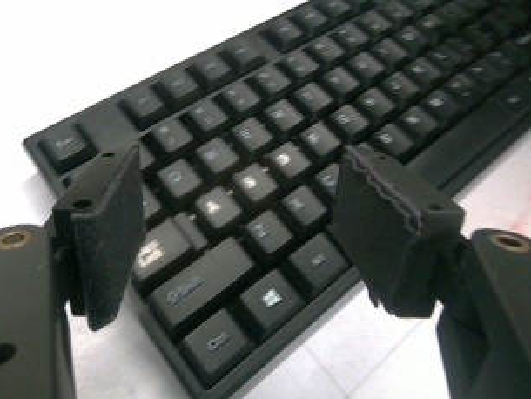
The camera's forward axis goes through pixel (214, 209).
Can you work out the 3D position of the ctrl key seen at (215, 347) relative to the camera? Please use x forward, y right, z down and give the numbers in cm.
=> (12.4, 0.0, 4.5)
